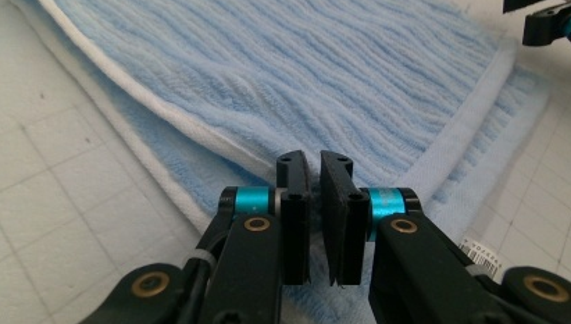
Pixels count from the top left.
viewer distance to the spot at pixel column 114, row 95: 13cm
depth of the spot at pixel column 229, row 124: 11cm
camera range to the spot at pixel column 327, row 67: 18cm
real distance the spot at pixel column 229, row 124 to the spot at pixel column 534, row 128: 20cm
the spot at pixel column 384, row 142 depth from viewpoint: 15cm
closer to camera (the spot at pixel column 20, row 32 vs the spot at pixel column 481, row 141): the spot at pixel column 20, row 32
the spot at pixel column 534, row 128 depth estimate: 20cm
